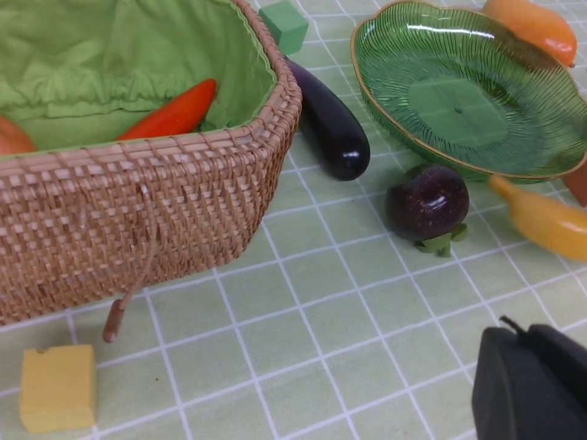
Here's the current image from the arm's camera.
need distance the banana at pixel (570, 229) to point (472, 65)
(in millimetres) Tell me briefly.

About 283 mm.

Say the depth of point (239, 168). (in millimetres) Tell me briefly.

The depth is 306 mm.

The banana at pixel (570, 229) is further than point (146, 208) by how much in millimetres? Tell me briefly.

My estimate is 80 mm.

Tell me how far into the scene point (288, 405) sits, measured from the camera. (in millimetres) Tell me briefly.

I'd estimate 347 mm.

camera to point (382, 33) distance pls
(in millimetres) Tell me briefly.

Close to 578 mm.

Hey, which is nearer the camera, point (576, 329) or point (422, 44)? Tell me briefly.

point (576, 329)

